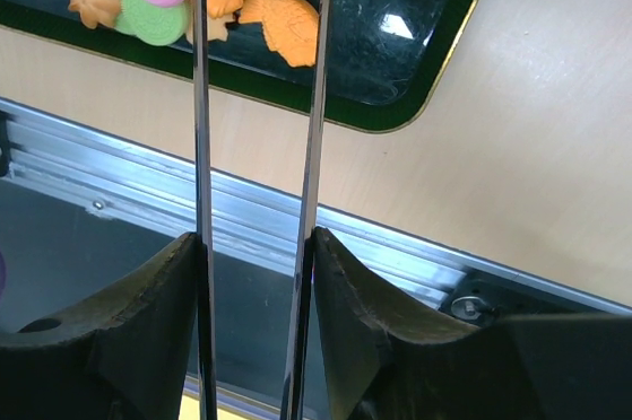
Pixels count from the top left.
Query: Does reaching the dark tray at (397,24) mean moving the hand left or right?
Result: right
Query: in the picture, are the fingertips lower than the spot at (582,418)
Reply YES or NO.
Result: NO
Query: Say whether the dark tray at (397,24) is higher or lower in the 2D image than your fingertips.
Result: higher
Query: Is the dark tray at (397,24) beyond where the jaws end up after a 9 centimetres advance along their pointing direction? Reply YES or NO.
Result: YES
